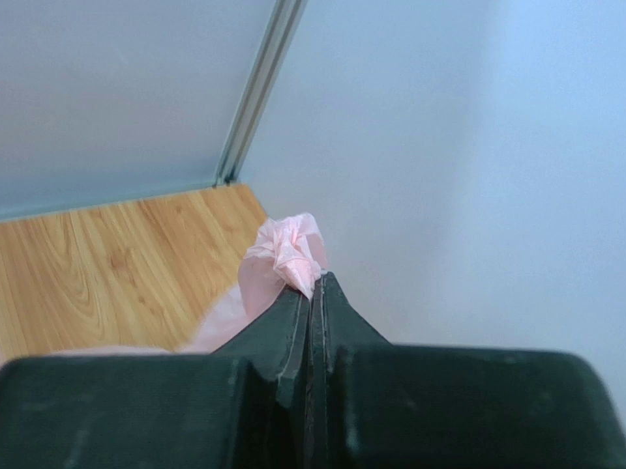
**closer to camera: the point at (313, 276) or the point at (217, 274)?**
The point at (313, 276)

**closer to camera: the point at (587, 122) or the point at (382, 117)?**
The point at (587, 122)

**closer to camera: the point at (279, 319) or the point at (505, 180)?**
The point at (279, 319)

